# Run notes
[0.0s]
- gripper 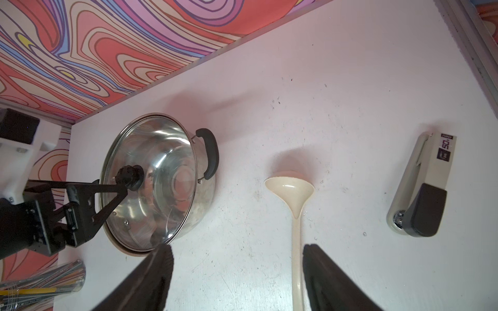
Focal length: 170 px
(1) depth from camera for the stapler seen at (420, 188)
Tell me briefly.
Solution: Roughly 23.8 centimeters from the viewpoint.
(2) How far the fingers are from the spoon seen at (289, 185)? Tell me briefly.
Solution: 24.7 centimeters from the fingertips.
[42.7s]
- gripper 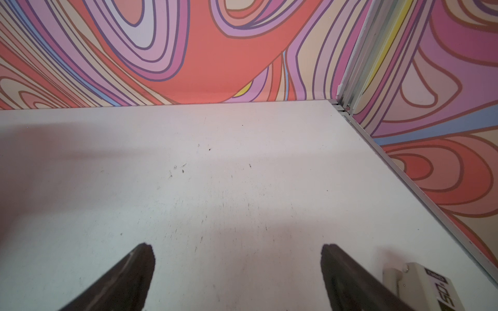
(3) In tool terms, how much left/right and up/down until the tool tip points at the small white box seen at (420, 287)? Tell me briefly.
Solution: The offset is 13.0 centimeters right and 4.9 centimeters down.
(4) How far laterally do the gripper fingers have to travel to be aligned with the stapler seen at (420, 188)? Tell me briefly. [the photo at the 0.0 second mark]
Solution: Best guess: 24.5 centimeters right.
